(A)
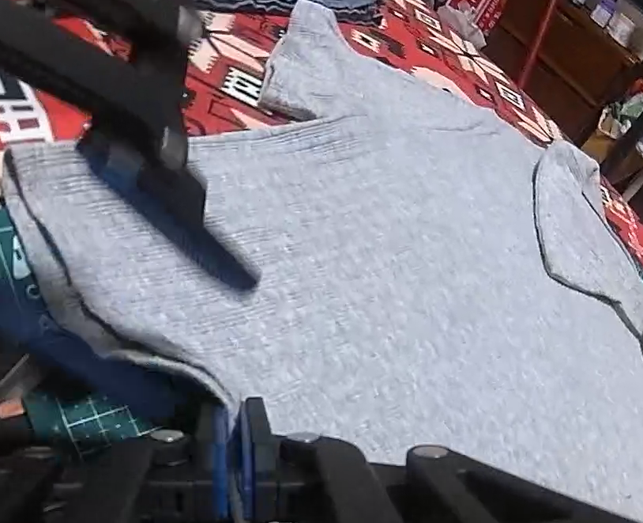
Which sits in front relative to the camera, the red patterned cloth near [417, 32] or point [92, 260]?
Point [92, 260].
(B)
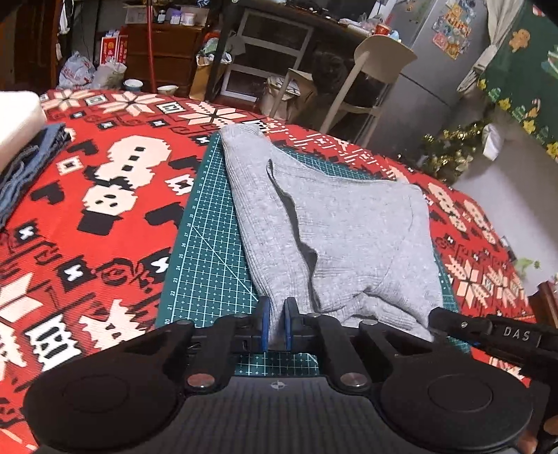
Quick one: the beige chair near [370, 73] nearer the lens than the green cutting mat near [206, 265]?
No.
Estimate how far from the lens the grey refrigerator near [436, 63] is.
1018 millimeters.
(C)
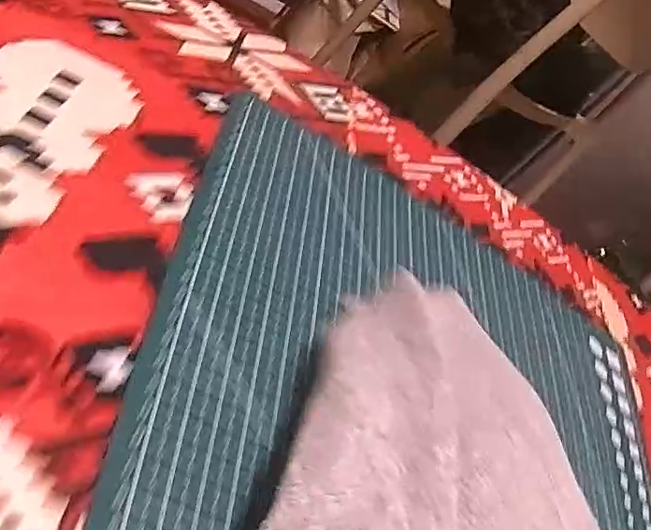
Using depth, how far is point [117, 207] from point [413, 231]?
168 millimeters.
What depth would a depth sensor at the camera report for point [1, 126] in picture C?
243 millimeters.
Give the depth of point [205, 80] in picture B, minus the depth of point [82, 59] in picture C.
992 millimeters.
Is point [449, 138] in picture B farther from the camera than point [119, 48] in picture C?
Yes.
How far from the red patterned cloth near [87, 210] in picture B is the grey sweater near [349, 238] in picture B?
224 millimeters.
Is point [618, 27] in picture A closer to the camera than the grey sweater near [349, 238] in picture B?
No.
